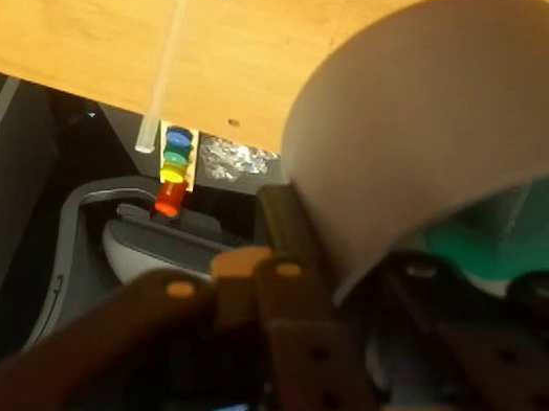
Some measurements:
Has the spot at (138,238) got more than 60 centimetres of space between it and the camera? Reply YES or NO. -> YES
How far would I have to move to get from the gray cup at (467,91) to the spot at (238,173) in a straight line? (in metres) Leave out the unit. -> 0.905
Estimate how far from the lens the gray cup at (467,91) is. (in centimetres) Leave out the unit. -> 14.7
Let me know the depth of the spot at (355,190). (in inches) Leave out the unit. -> 5.7
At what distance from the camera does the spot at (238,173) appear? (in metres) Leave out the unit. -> 1.047
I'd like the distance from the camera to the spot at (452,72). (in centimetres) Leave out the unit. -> 15.2
